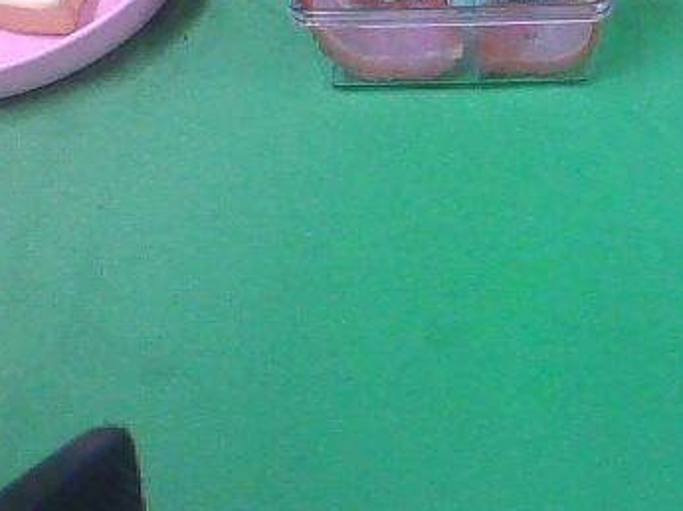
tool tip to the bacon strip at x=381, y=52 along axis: 317 millimetres
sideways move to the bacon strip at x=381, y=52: left 38 millimetres
